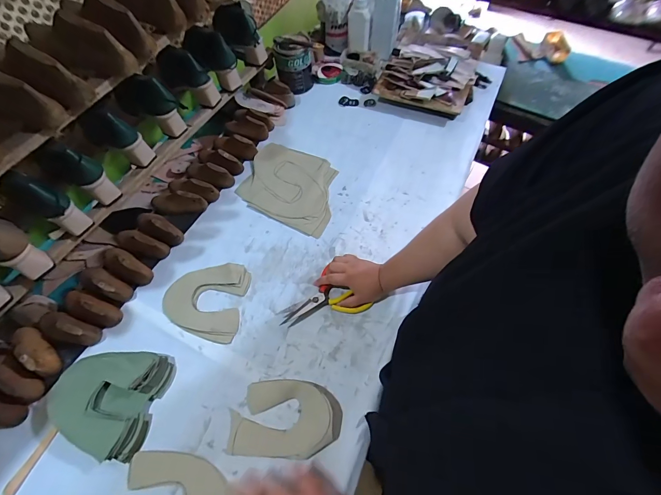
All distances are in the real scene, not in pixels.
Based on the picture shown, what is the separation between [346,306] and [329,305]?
0.036 m

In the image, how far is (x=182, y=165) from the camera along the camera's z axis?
1049 millimetres

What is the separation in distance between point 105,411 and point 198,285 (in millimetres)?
272

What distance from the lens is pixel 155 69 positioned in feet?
2.486

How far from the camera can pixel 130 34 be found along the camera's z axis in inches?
22.69

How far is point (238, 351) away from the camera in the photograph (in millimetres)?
636

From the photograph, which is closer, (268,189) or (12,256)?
(12,256)

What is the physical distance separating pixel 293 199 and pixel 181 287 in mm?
332

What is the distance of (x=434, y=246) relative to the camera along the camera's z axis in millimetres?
505

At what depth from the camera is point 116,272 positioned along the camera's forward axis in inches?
27.59

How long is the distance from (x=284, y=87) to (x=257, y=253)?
0.522m

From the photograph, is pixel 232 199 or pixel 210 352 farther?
pixel 232 199

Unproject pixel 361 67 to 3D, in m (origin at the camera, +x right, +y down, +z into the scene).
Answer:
(0.100, -0.578, 1.018)

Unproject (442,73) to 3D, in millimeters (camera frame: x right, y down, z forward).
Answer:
(326, -503, 918)

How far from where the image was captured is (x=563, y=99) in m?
1.153

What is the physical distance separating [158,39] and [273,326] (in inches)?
24.75

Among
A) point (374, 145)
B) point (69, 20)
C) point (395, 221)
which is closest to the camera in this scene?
point (69, 20)

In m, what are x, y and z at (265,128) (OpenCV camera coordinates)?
(-0.182, -0.335, 0.894)

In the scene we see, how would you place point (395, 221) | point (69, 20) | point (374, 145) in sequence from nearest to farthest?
point (69, 20) → point (395, 221) → point (374, 145)

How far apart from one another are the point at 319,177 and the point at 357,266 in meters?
0.300

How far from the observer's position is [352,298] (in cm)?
65.6

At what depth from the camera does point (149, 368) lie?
0.579m
